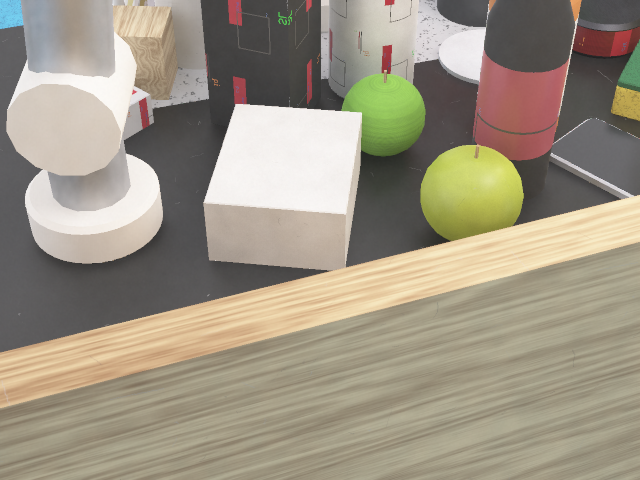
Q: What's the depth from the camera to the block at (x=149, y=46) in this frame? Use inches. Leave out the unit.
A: 32.8
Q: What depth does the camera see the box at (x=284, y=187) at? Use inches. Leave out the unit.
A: 27.2
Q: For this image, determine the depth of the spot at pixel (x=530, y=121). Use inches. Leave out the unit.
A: 28.2
